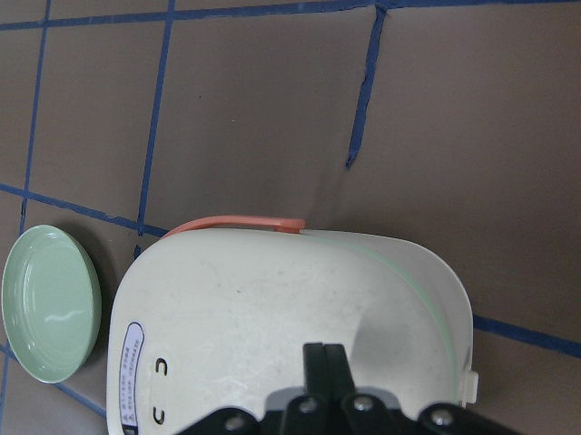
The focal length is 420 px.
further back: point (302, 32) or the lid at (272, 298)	point (302, 32)
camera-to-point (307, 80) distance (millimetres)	383
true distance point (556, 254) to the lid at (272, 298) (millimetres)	218
